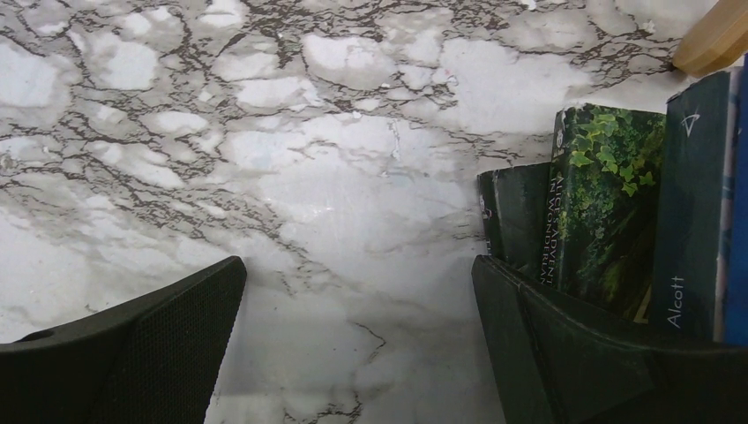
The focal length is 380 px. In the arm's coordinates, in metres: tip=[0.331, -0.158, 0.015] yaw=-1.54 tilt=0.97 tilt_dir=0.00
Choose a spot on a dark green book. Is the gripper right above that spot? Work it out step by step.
Dark green book: at (603, 185)
Where the gripper would land: (358, 264)
Error right in the image ≈ 0.082 m
Error up in the image ≈ 0.026 m
Image right, in the arm's axes = (cos(yaw), sin(yaw)) = (cos(-1.54), sin(-1.54)) = (0.031, -1.000)
Image up, in the arm's axes = (-sin(yaw), cos(yaw)) = (1.000, 0.031)
Move = error right · image right + error up · image up = 0.082 · (0.031, -1.000) + 0.026 · (1.000, 0.031) = (0.029, -0.081) m
Goal = tip + move = (0.331, -0.158) + (0.029, -0.081) = (0.360, -0.239) m
Length of the move = √(0.029² + (-0.081)²) = 0.086 m
Lined up (within 0.02 m)? 0.086 ≥ 0.02, so no
